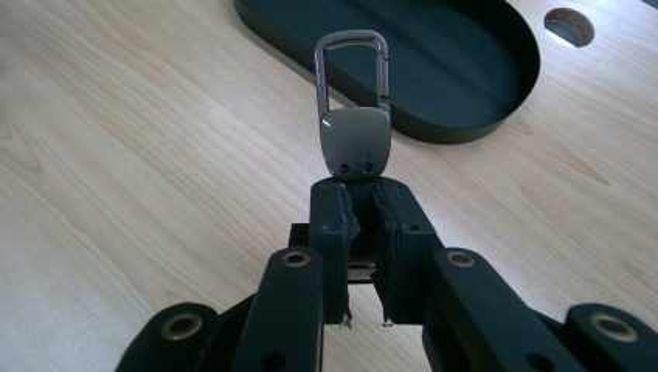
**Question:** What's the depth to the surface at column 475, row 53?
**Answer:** 31.0 cm

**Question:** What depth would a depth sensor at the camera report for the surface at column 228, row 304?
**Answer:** 23.0 cm

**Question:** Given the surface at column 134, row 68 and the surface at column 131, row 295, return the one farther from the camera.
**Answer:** the surface at column 134, row 68

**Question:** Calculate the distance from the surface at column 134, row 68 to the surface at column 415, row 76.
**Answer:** 24.4 cm

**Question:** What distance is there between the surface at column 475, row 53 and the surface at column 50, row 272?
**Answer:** 38.3 cm

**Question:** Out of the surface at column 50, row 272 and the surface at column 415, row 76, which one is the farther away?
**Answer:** the surface at column 415, row 76

